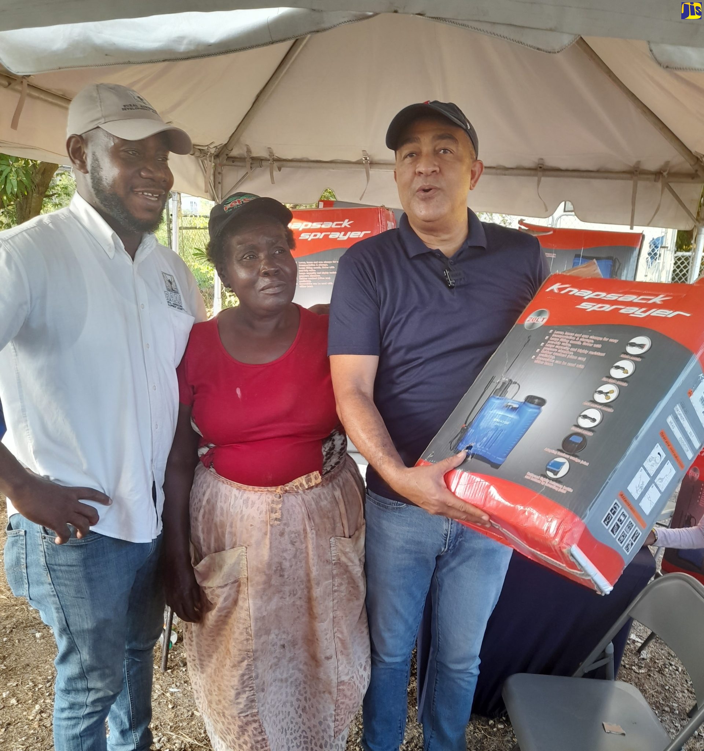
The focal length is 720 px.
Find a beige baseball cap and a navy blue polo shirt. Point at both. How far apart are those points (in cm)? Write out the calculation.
Beige baseball cap: at (121, 116), depth: about 140.6 cm
Navy blue polo shirt: at (429, 320), depth: about 144.6 cm
Offset in the image plane: about 72.0 cm
Depth offset = 144.6 - 140.6 = 4.0 cm
Total distance = sqrt(offset in the image plane^2 + depth offset^2) = sqrt(72.0^2 + 4.0^2) = 72.1 cm
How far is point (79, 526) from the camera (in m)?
1.319
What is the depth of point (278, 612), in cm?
149.2
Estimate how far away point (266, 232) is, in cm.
154.5
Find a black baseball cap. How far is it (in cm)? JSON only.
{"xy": [434, 111], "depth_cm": 147.1}
